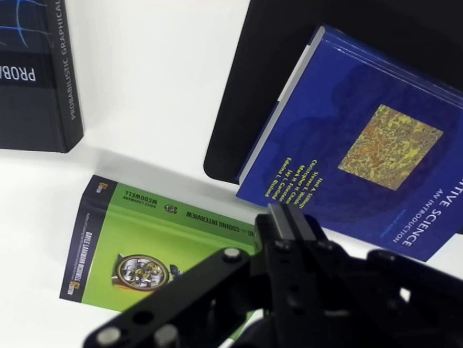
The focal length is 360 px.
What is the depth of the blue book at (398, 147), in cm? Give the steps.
Actual size ≈ 18.4 cm
Opposite edges: (354, 237), (432, 80)
Size in pixels = √((432 - 354)² + (237 - 80)²) = 175 px
Depth = focal length · actual size / size in pixels = 360 · 18.4 / 175 = 37.9 cm
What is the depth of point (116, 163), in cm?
41.7
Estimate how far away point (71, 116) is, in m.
0.35
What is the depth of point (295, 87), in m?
0.33
